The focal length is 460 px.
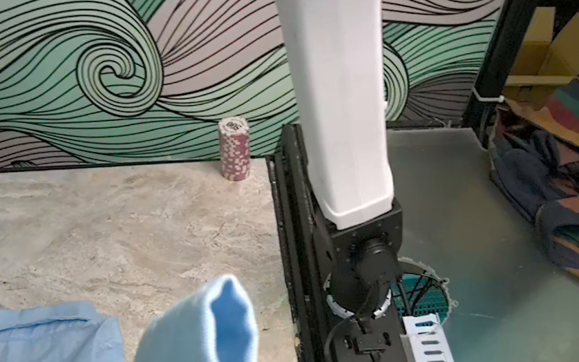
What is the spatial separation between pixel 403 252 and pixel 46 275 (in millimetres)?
414

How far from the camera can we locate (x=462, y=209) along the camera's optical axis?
61.3 cm

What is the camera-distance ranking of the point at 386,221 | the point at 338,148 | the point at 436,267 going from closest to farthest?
the point at 338,148, the point at 386,221, the point at 436,267

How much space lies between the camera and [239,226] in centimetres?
57.6

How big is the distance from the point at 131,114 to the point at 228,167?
173 mm

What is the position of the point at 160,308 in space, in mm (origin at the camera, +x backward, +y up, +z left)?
(-480, -129, 140)

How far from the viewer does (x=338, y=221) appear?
1.197 ft

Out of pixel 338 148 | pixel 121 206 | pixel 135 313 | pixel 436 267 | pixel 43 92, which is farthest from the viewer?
pixel 43 92

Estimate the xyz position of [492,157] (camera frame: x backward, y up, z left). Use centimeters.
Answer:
(-67.0, 2.5, -28.0)

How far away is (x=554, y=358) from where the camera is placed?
1.503 feet

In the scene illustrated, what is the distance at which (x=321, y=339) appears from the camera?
1.507ft

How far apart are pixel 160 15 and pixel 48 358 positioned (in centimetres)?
41.0

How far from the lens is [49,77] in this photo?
2.122ft

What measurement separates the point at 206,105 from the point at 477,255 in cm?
41.6

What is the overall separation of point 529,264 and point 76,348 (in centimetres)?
51.3

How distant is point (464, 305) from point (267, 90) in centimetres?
38.6

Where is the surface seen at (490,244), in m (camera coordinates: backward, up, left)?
(-0.569, -0.076, -0.243)

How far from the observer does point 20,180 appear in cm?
62.0

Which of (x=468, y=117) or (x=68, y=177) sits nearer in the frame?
(x=68, y=177)

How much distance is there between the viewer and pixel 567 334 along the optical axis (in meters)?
0.48

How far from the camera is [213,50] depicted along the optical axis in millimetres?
660

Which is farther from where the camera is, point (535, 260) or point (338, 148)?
point (535, 260)
